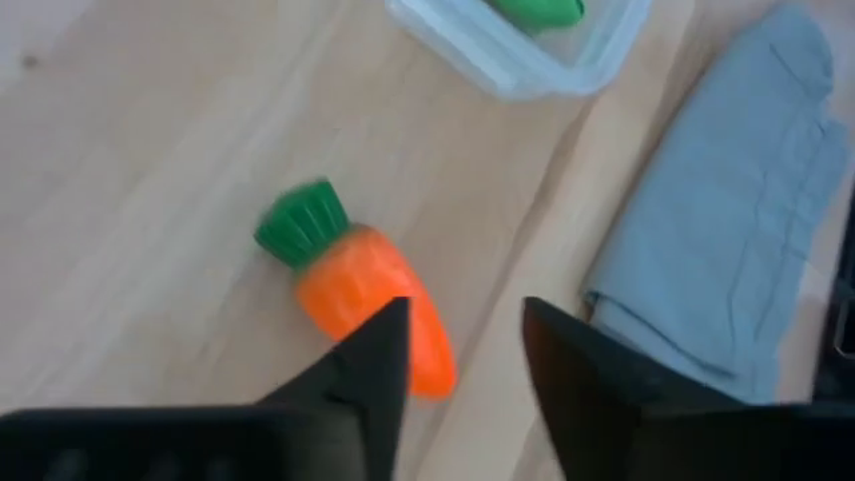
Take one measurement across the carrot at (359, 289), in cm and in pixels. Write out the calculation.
Actual size ≈ 10.1 cm
Edges: (279, 198), (450, 393)
Size in the image = √((450 − 279)² + (393 − 198)²) = 259 px
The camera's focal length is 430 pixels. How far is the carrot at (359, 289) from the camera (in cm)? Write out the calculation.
Depth = focal length × actual size / size in the image = 430 × 10.1 / 259 = 16.8 cm
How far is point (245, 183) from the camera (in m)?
0.172
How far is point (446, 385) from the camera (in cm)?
17.4
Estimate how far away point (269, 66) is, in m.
0.183
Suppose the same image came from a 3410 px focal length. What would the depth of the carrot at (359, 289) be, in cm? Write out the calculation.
Depth = focal length × actual size / size in the image = 3410 × 10.1 / 259 = 133.0 cm
